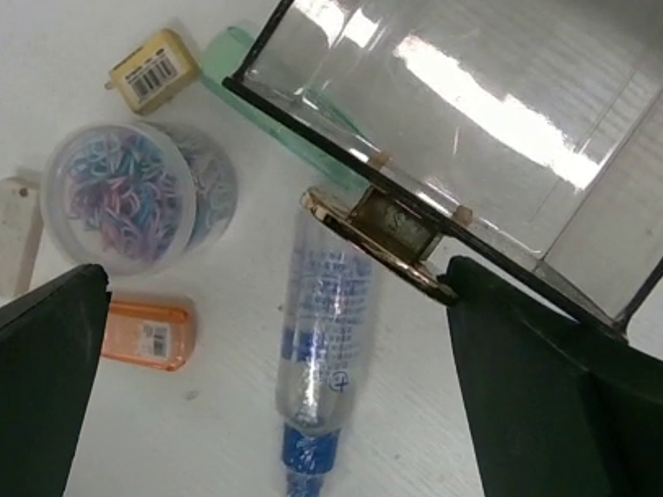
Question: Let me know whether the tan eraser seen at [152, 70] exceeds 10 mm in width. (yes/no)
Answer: yes

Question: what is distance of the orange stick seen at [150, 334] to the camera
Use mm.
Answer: ~278 mm

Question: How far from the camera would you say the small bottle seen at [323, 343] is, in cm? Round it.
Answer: ~24 cm

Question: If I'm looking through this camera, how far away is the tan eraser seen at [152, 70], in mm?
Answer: ~267 mm

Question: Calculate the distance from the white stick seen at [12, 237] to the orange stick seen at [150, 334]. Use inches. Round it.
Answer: ~3 in

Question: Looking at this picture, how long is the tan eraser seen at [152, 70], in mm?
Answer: ~35 mm

